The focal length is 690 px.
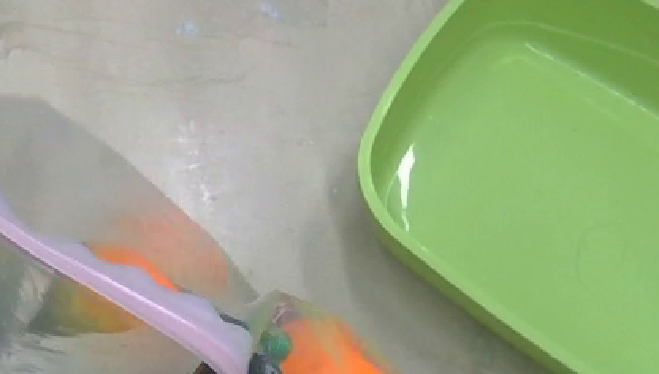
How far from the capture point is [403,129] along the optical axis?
528 mm

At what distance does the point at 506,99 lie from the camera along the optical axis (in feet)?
1.872

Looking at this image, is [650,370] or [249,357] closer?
[249,357]

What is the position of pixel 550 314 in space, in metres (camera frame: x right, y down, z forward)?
(0.154, 0.090, 0.506)

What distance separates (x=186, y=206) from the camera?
19.26 inches

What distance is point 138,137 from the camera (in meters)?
0.503

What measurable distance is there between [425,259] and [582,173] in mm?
199

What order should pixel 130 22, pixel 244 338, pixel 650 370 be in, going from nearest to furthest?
pixel 244 338, pixel 650 370, pixel 130 22

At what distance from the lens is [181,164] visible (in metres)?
0.502

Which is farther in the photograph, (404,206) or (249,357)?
(404,206)

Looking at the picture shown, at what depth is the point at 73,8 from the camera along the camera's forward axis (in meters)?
0.537

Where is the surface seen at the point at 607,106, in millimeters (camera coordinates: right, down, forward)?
(222, -65, 584)

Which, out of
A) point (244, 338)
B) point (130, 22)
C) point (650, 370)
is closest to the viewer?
point (244, 338)

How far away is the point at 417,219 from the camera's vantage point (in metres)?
0.515

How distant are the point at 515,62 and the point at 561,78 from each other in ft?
0.130

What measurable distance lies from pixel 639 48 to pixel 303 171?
0.280 metres

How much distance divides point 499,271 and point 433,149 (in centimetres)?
10.4

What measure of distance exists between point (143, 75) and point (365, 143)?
195 mm

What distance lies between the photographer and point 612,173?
561 millimetres

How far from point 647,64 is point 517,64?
96 millimetres

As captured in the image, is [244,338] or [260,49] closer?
[244,338]

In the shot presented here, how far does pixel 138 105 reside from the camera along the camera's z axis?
1.687ft

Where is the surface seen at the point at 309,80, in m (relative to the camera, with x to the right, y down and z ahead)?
(-0.018, -0.085, 0.550)
